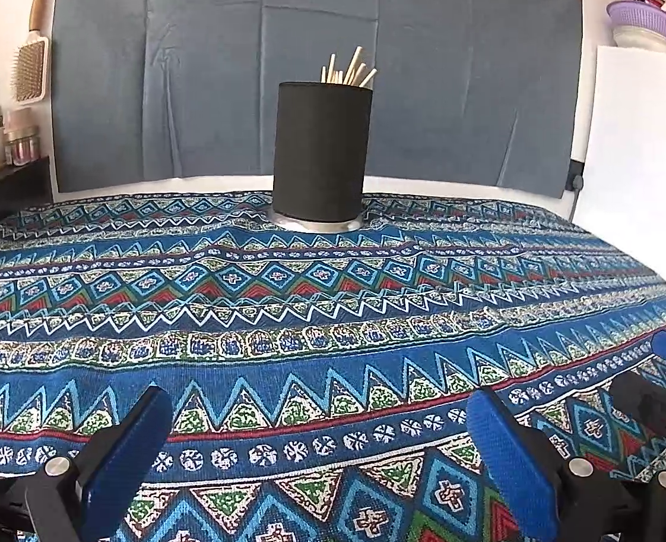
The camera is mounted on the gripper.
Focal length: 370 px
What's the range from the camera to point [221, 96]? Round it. 55 cm
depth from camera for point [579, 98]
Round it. 73 cm
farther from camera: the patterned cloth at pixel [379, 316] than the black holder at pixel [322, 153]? no
